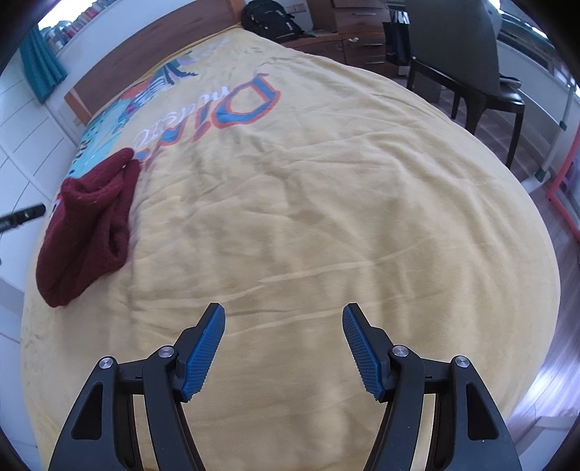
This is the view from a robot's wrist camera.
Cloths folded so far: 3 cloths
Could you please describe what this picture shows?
A crumpled dark red cloth lies on a pale yellow bed cover with a colourful design near its far end, with a dark chair and wooden drawers in the background and black gripper fingers in the foreground.
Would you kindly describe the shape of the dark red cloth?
It is bunched into an irregular, folded heap that narrows towards one end.
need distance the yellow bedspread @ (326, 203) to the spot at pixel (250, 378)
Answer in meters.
It's about 0.156 m.
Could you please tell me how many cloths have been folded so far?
So far, 3 cloths have been folded.
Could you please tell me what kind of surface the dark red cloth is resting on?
A bed with a pale yellow cover
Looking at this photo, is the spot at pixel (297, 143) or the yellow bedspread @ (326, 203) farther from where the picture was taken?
Looks like the spot at pixel (297, 143).
